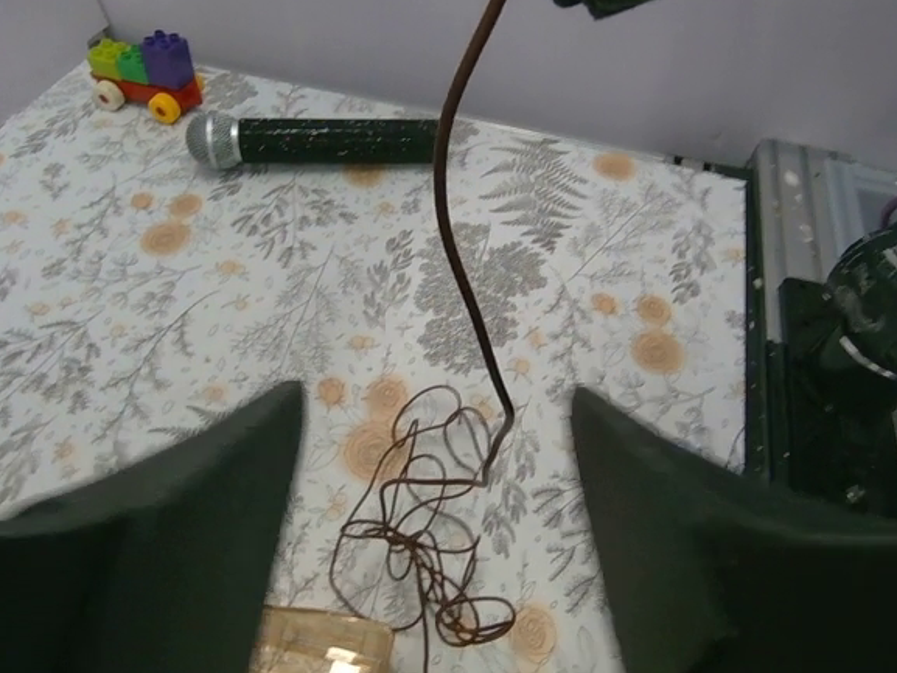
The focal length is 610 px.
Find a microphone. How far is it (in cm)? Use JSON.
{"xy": [221, 140], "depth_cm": 52.3}
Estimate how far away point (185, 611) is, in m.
0.079
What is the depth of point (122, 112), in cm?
60.7
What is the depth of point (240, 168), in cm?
56.0
